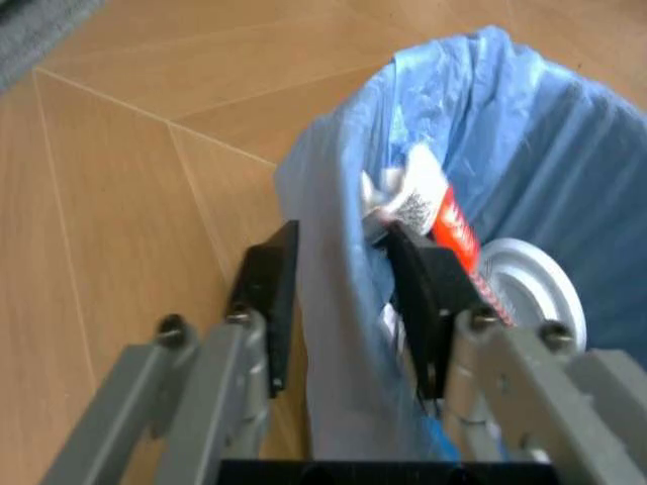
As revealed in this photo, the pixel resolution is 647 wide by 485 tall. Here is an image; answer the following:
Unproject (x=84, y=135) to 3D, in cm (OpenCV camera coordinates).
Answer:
(-32.3, -11.1, 43.7)

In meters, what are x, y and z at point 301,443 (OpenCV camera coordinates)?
(-0.021, 0.148, 0.326)

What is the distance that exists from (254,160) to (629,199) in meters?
0.407

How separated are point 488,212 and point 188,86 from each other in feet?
1.517

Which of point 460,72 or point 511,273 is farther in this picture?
point 511,273

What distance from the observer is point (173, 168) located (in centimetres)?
44.6

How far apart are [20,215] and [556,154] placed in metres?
0.527

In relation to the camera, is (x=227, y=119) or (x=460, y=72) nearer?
(x=460, y=72)

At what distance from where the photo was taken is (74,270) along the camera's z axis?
0.364m

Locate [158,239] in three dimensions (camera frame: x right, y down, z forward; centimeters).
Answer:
(-20.3, -0.5, 40.0)

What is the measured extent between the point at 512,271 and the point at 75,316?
418mm

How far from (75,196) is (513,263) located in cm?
47.6

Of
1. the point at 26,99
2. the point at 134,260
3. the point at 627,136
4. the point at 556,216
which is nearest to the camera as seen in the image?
the point at 627,136

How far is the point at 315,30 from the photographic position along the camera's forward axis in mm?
639

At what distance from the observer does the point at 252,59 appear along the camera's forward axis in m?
0.568

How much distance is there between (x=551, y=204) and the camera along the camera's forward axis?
22.0 centimetres

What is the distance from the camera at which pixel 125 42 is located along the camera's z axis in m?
0.524

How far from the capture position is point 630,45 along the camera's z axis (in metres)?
0.901

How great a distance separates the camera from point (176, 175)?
443 mm

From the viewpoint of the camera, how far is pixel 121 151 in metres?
0.441

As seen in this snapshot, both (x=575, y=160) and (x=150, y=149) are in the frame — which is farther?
(x=150, y=149)

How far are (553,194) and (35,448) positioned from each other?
0.456 m

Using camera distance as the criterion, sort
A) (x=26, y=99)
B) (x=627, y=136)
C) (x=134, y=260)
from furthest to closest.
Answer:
(x=26, y=99) → (x=134, y=260) → (x=627, y=136)
